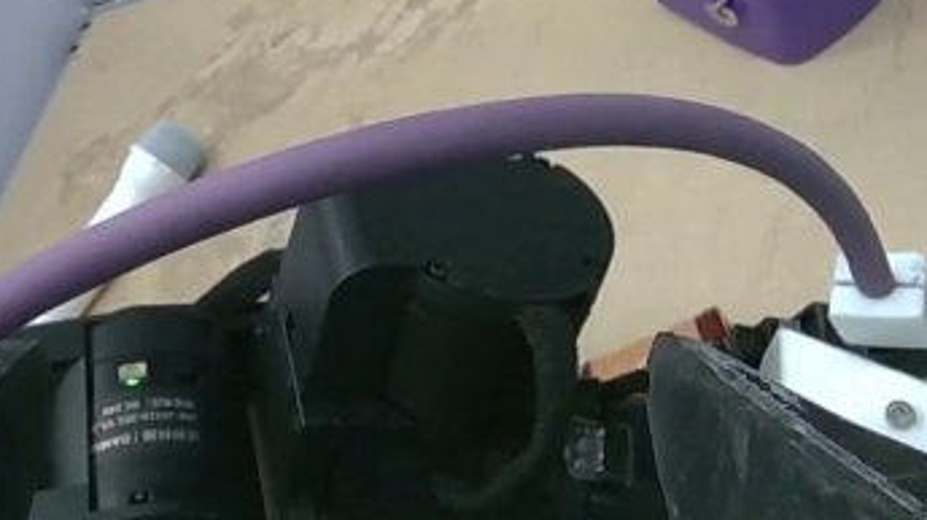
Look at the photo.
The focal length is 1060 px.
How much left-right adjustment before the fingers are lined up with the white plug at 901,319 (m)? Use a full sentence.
Centering the tool tip on the white plug at 901,319 calls for a sideways translation of 0.115 meters to the right.

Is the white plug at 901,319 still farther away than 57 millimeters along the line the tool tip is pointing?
no

